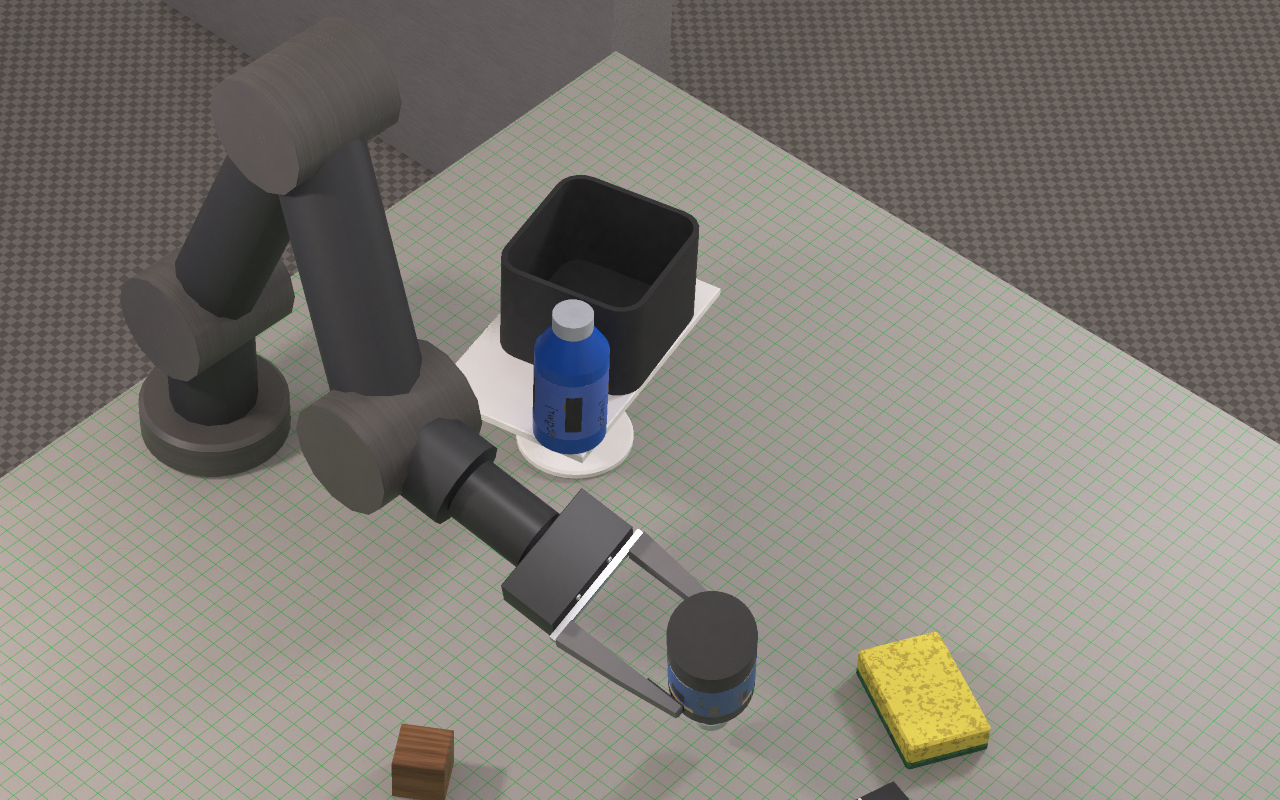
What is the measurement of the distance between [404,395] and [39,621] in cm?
36.0

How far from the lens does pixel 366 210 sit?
2.471 metres

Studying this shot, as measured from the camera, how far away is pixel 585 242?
2782 mm

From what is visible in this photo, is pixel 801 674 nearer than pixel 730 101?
Yes

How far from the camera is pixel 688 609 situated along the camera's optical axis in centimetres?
237.7

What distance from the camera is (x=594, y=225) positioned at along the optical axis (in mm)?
2766

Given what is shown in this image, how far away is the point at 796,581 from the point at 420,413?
1.201ft

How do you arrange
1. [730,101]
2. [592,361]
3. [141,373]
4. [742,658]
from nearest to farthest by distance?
[742,658], [592,361], [141,373], [730,101]

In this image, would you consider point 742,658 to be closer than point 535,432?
Yes

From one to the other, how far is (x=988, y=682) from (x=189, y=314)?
0.644 metres

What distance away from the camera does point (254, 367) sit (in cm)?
275.4

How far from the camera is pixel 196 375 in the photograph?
268.6cm

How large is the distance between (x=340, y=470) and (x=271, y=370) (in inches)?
11.97

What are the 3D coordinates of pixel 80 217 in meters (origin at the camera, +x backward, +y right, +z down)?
(-4.073, -0.629, -0.205)

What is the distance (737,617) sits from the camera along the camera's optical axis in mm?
2374

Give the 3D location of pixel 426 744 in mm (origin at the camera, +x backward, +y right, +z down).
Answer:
(-2543, -150, 242)

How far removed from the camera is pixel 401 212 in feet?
9.811
